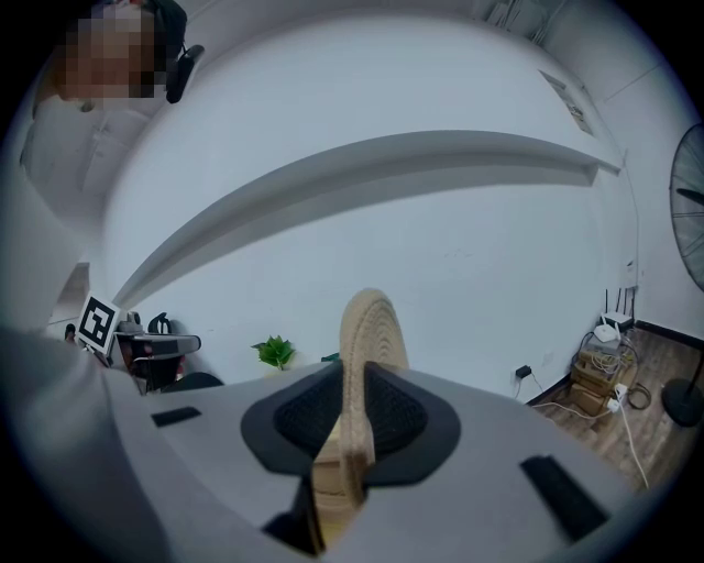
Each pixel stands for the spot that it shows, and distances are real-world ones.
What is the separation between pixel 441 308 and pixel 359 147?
26.01 inches

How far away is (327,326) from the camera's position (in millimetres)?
666

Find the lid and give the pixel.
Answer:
(369, 353)

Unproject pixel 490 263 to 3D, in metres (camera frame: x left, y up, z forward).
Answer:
(-0.563, 0.075, 0.581)

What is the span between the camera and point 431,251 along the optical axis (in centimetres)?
60.2

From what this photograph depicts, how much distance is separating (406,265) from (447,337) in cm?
34.8

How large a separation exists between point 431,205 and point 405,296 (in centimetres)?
37.5

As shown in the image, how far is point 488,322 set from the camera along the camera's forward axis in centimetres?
60.2

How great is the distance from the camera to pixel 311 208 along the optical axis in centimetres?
63.0

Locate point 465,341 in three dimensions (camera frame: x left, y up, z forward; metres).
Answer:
(-0.478, -0.260, 0.619)

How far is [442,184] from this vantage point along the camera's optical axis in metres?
0.57

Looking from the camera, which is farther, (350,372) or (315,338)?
(315,338)

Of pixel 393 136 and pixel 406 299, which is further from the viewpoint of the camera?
pixel 406 299

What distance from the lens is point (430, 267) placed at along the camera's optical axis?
60.8 cm

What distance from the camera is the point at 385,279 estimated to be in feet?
2.06

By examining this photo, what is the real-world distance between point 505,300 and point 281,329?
100.7 centimetres

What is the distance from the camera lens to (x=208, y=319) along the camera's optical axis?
73.5 centimetres

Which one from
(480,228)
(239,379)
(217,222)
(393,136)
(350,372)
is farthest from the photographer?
(239,379)
